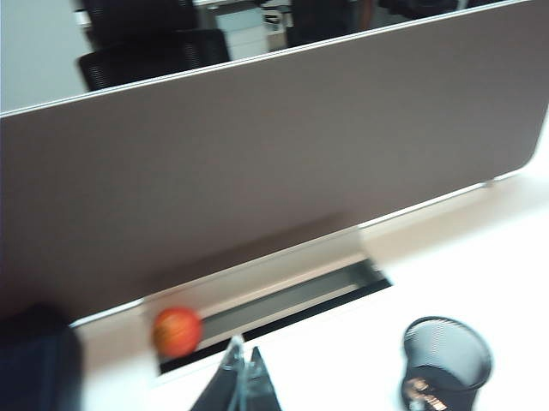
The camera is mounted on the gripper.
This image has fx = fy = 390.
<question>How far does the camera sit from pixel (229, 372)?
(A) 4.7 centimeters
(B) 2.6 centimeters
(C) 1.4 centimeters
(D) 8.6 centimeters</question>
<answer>D</answer>
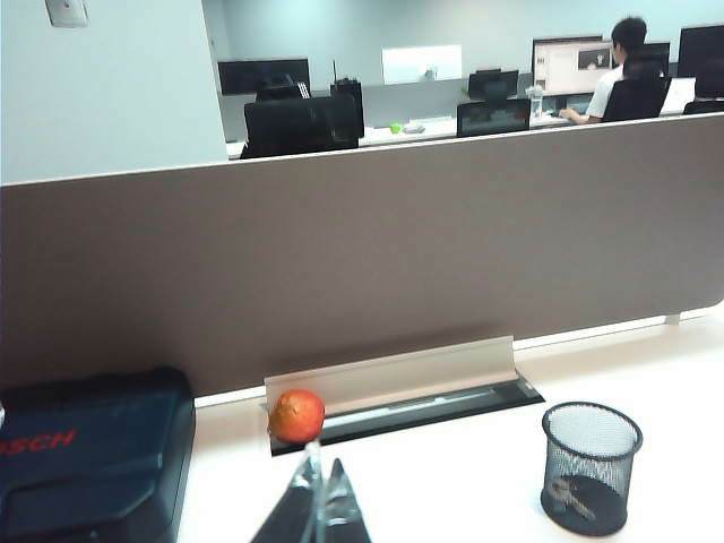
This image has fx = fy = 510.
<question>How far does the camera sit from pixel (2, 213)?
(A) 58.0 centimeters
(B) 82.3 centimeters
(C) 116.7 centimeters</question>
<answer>A</answer>
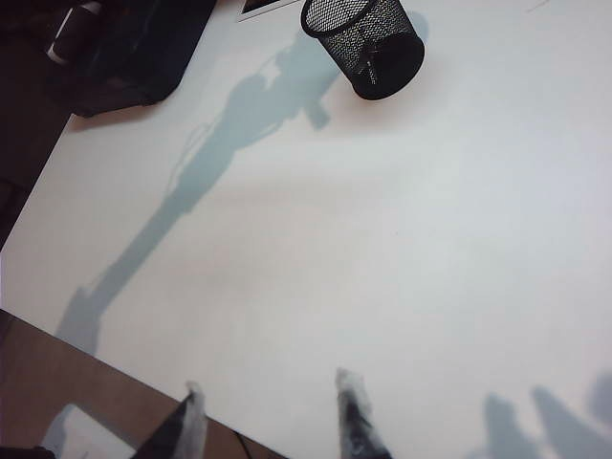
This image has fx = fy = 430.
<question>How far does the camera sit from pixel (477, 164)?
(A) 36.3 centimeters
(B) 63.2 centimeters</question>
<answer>A</answer>
